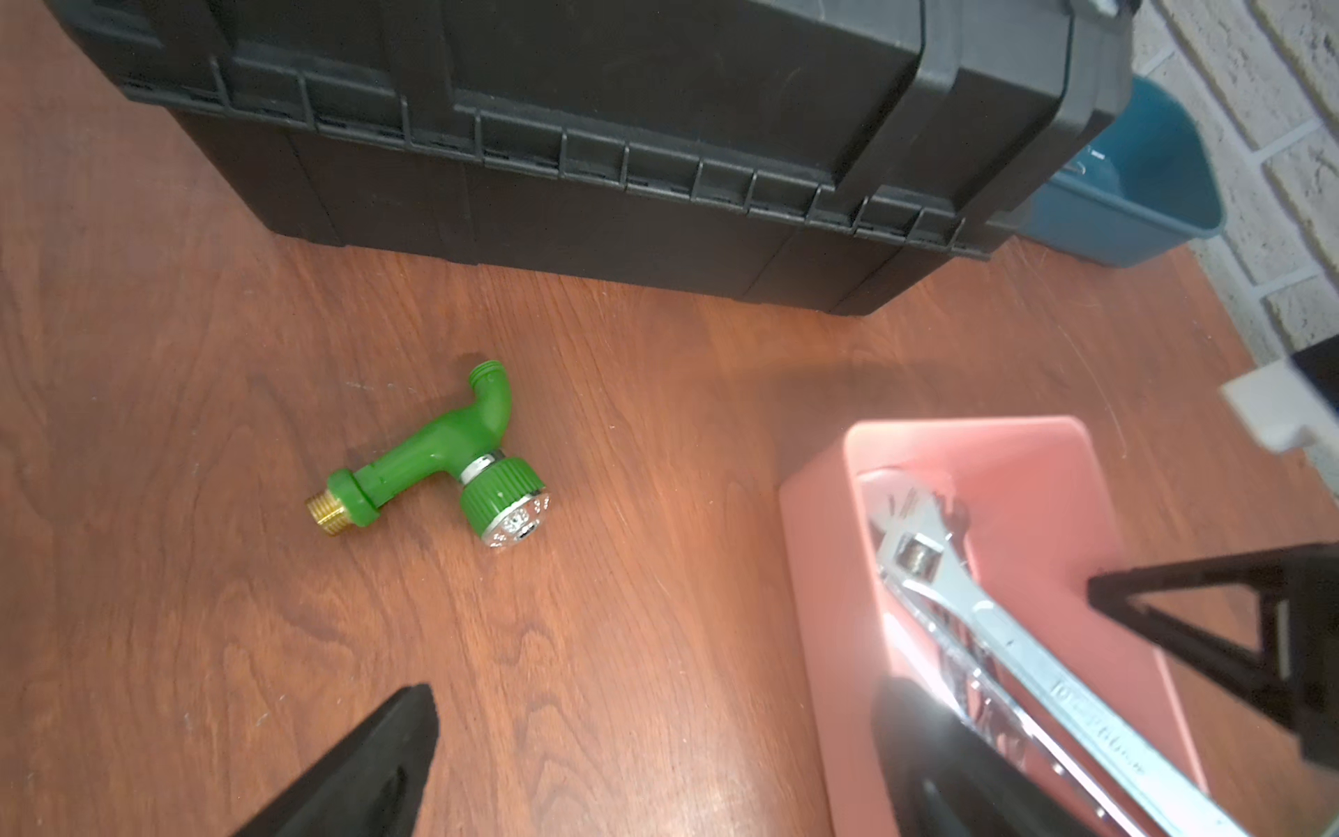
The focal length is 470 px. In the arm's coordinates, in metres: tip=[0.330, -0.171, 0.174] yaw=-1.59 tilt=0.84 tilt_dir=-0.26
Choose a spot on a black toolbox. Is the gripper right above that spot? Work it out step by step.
Black toolbox: at (579, 130)
Going straight down, the gripper lands at: (580, 634)
Offset right in the picture ≈ -0.023 m
Offset up in the picture ≈ 0.186 m
Picture right, in the arm's axes = (cos(yaw), sin(yaw)) = (cos(-1.59), sin(-1.59)) = (-0.019, -1.000)
Picture up, in the arm's axes = (-sin(yaw), cos(yaw)) = (1.000, -0.019)
Move = offset right × picture right + offset up × picture up = -0.023 × (-0.019, -1.000) + 0.186 × (1.000, -0.019) = (0.186, 0.019) m
Target = tip + move = (0.330, -0.171) + (0.186, 0.019) = (0.516, -0.152) m
Length of the move = √(0.186² + 0.019²) = 0.187 m
Lined up (within 0.02 m)? 0.187 ≥ 0.02, so no
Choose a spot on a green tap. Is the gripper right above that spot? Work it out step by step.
Green tap: at (434, 453)
Going straight down, the gripper lands at: (580, 634)
Offset right in the picture ≈ -0.078 m
Offset up in the picture ≈ 0.079 m
Picture right, in the arm's axes = (cos(yaw), sin(yaw)) = (cos(-1.59), sin(-1.59)) = (-0.019, -1.000)
Picture up, in the arm's axes = (-sin(yaw), cos(yaw)) = (1.000, -0.019)
Move = offset right × picture right + offset up × picture up = -0.078 × (-0.019, -1.000) + 0.079 × (1.000, -0.019) = (0.080, 0.076) m
Target = tip + move = (0.330, -0.171) + (0.080, 0.076) = (0.410, -0.095) m
Length of the move = √(0.080² + 0.076²) = 0.110 m
Lined up (within 0.02 m)? 0.110 ≥ 0.02, so no
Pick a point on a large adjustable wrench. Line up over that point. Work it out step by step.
Large adjustable wrench: at (1015, 637)
Going straight down, the gripper lands at: (580, 634)
Offset right in the picture ≈ 0.215 m
Offset up in the picture ≈ -0.001 m
Picture right, in the arm's axes = (cos(yaw), sin(yaw)) = (cos(-1.59), sin(-1.59)) = (-0.019, -1.000)
Picture up, in the arm's axes = (-sin(yaw), cos(yaw)) = (1.000, -0.019)
Move = offset right × picture right + offset up × picture up = 0.215 × (-0.019, -1.000) + (-0.001) × (1.000, -0.019) = (-0.005, -0.215) m
Target = tip + move = (0.330, -0.171) + (-0.005, -0.215) = (0.325, -0.386) m
Length of the move = √((-0.005)² + (-0.215)²) = 0.215 m
Lined up to begin with (within 0.02 m)? 0.215 ≥ 0.02, so no
